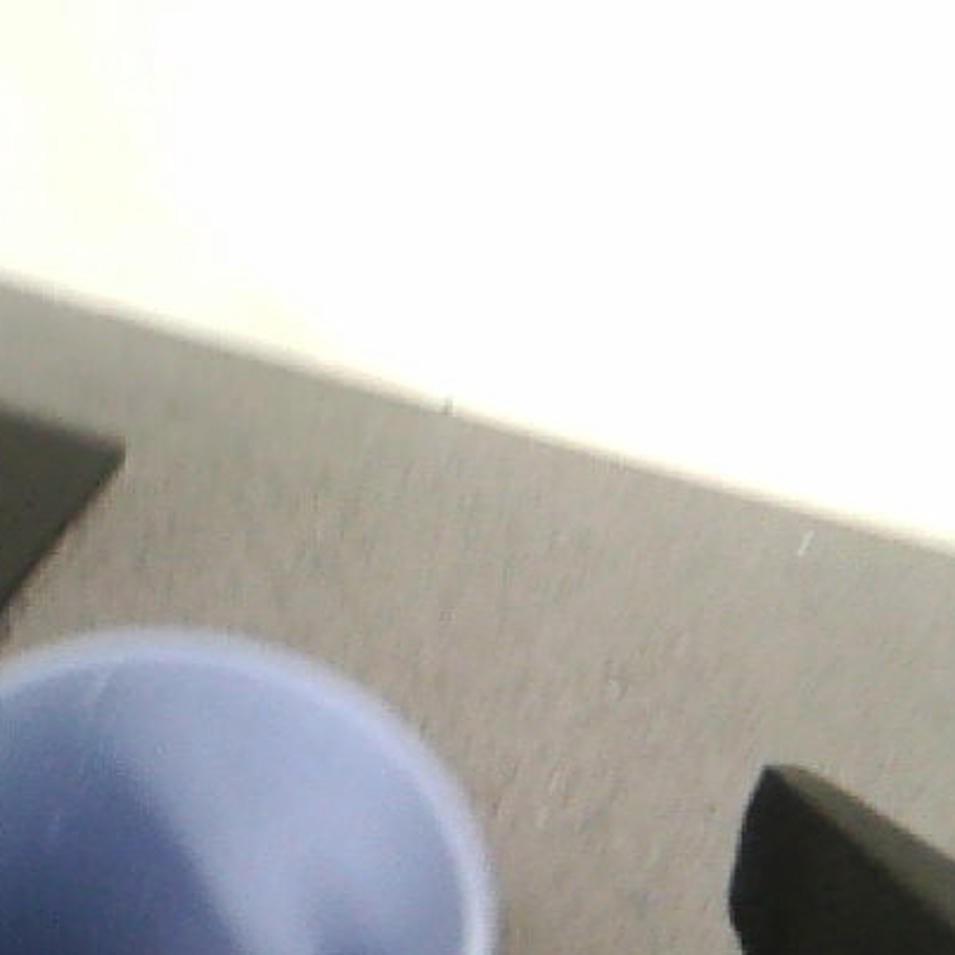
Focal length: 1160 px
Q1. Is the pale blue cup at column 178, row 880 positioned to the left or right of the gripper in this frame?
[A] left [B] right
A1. A

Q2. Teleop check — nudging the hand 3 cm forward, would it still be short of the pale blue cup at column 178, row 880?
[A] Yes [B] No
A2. A

